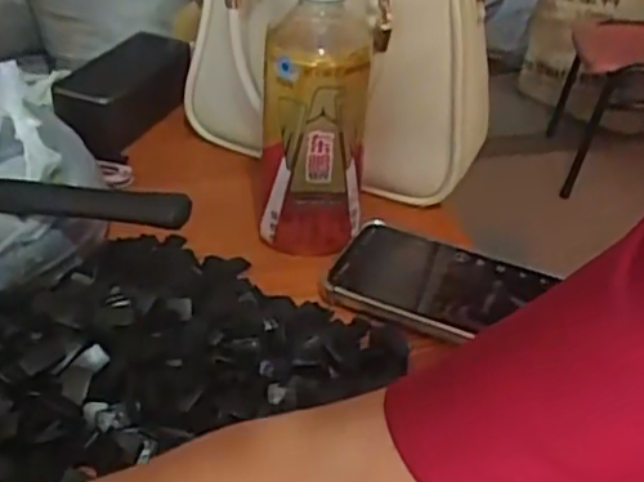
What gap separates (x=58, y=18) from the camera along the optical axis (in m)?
1.57

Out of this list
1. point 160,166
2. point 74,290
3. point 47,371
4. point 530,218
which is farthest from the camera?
point 530,218

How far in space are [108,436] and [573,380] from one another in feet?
0.81

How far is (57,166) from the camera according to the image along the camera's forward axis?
47.3 centimetres

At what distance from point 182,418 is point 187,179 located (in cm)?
25.3

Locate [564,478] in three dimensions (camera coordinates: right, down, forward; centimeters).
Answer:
(6.6, 6.5, 21.7)

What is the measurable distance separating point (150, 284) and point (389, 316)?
0.459 feet

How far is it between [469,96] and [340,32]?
0.372 feet

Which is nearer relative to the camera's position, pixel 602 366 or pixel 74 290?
pixel 602 366

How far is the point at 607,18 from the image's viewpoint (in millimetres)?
1750

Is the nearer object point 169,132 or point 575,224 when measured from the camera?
point 169,132

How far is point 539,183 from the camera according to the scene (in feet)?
5.34

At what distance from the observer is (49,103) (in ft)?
2.04

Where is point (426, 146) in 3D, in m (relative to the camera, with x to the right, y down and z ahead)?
(0.073, -0.065, 0.544)

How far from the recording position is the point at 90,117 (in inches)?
24.94

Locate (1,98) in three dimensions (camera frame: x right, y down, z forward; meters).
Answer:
(-0.188, -0.083, 0.461)

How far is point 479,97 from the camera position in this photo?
555 millimetres

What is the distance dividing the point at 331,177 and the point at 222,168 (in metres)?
0.16

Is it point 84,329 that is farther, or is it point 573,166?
point 573,166

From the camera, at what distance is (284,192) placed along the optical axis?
49.4cm

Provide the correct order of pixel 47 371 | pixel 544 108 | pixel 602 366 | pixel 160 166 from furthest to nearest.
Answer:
pixel 544 108 > pixel 160 166 > pixel 47 371 > pixel 602 366

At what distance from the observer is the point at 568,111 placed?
1831mm

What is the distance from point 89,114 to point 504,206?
3.602 feet
